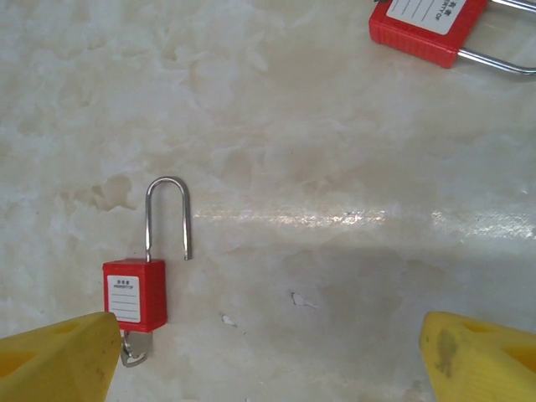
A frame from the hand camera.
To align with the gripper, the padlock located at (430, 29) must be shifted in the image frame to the left.
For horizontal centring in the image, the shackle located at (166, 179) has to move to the right.
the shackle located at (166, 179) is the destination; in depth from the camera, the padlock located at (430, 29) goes farther
